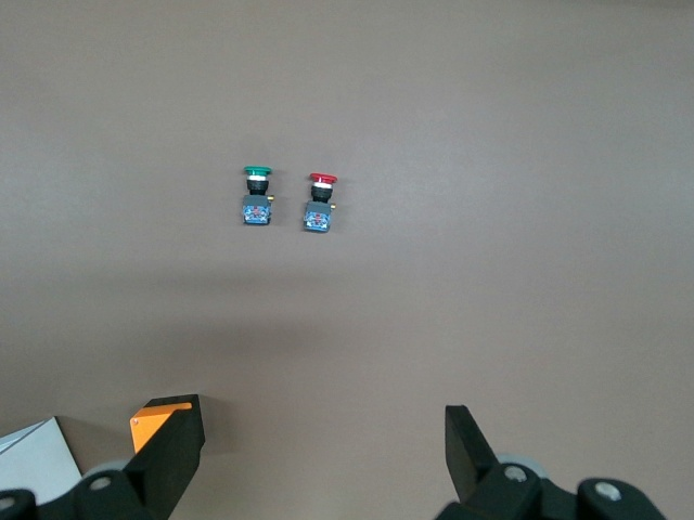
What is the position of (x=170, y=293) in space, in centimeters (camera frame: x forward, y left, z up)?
(60.3, 25.8, -4.5)

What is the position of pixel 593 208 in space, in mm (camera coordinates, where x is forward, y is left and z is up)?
(611, -358, 78)

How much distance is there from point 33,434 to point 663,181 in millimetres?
954

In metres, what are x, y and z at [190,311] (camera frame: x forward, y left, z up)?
(0.607, 0.231, -0.072)

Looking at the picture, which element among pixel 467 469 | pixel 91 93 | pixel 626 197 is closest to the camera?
pixel 467 469

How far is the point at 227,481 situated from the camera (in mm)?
634

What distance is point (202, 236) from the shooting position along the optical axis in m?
0.598

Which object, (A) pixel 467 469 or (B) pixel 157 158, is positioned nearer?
(A) pixel 467 469

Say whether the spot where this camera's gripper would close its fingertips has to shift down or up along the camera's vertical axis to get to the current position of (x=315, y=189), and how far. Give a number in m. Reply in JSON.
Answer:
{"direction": "up", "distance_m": 0.159}

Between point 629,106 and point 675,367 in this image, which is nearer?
point 629,106

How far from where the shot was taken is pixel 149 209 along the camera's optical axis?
0.591 m

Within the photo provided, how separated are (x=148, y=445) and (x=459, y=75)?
0.599 metres

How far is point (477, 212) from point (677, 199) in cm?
29.8

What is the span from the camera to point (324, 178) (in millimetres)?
568

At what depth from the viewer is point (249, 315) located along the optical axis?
0.611 metres

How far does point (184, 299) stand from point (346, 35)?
437 mm

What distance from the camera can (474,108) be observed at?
23.28 inches

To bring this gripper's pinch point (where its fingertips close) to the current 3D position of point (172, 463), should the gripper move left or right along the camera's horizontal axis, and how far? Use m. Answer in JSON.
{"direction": "left", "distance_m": 0.044}

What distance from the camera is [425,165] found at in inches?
23.54

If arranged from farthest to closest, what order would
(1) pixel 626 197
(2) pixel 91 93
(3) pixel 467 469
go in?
(1) pixel 626 197, (2) pixel 91 93, (3) pixel 467 469

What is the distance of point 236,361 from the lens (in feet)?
2.021

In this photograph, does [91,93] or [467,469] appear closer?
[467,469]

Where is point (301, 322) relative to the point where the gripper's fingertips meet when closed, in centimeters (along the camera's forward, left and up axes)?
(45.0, 5.9, -2.9)

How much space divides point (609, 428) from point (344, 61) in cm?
68.0

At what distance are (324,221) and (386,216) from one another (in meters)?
0.093

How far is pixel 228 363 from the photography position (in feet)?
2.021

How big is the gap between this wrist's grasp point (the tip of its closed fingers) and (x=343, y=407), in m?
0.492
